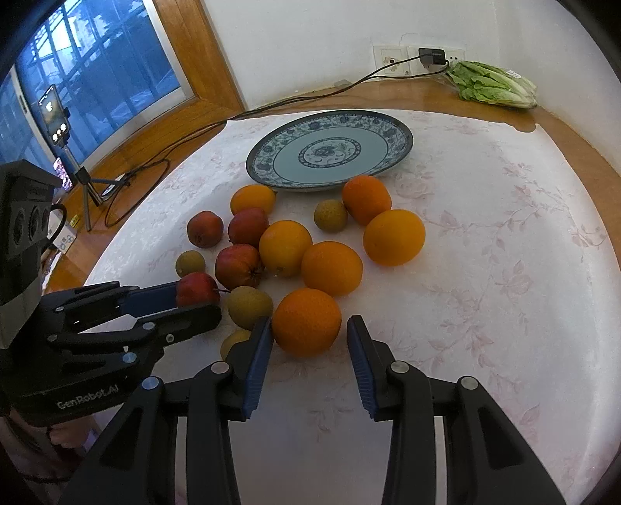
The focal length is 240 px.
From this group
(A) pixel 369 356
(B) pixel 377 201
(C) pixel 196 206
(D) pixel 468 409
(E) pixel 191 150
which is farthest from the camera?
(E) pixel 191 150

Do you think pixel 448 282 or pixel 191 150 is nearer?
pixel 448 282

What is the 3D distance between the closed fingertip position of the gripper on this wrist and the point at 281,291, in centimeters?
3.4

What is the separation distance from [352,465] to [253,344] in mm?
79

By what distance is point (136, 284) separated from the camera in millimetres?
196

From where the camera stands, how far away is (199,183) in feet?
0.914

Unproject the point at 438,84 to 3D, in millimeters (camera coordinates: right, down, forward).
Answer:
(274, -378, 355)

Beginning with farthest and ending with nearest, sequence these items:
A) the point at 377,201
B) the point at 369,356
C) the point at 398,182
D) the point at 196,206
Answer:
1. the point at 196,206
2. the point at 398,182
3. the point at 377,201
4. the point at 369,356

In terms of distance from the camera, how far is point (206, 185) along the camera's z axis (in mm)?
267

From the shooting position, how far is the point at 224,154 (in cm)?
31.4

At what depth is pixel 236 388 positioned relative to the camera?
70mm

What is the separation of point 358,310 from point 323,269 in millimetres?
33

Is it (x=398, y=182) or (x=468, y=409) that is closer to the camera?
(x=468, y=409)

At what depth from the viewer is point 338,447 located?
0.299 ft

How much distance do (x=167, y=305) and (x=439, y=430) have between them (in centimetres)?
18.5

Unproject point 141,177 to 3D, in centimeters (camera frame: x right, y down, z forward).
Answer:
(-40.3, -19.9, 43.9)

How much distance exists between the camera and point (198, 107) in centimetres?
43.6

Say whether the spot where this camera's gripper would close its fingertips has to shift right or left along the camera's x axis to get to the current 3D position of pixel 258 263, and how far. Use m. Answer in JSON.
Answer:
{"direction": "left", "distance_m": 0.034}

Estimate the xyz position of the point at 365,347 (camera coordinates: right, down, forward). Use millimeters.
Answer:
(21, 34, 89)

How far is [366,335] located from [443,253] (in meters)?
0.085

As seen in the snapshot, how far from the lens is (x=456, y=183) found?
173mm

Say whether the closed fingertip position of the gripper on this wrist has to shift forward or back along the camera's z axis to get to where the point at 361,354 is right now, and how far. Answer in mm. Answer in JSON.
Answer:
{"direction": "back", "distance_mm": 42}

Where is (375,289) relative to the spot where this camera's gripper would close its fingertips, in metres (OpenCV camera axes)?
(0.037, -0.019, 0.009)

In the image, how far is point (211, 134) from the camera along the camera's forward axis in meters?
0.439

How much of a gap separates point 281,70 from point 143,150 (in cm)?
41.6

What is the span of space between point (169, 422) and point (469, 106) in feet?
1.695

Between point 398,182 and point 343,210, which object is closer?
point 343,210
